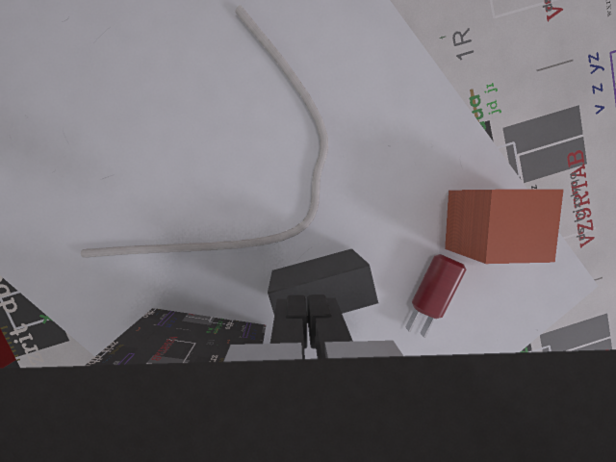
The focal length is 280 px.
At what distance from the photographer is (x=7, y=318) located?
0.642 feet

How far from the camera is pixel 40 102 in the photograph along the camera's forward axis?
0.584 feet

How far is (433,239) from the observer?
0.208 m

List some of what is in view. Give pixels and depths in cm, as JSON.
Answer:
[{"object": "cube", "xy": [504, 224], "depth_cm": 16.4}, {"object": "box", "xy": [326, 279], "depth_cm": 15.8}, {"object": "plug", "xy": [436, 291], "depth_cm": 19.5}]

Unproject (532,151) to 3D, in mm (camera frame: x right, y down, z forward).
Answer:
(165, -58, 205)

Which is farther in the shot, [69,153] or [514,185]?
[514,185]

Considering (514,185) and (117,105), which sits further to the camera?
(514,185)

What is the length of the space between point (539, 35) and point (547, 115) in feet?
0.180

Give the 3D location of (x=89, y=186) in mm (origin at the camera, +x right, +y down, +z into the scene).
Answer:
(-146, -30, 187)

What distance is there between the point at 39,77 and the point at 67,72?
0.017 m

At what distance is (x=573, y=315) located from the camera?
8.88 inches

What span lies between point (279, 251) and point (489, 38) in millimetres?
207

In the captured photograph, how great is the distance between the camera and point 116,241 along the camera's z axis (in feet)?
0.632

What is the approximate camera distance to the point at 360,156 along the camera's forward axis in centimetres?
19.6

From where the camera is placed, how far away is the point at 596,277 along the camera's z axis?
22.2 centimetres

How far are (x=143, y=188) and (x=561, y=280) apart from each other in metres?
0.320

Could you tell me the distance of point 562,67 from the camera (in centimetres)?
19.8
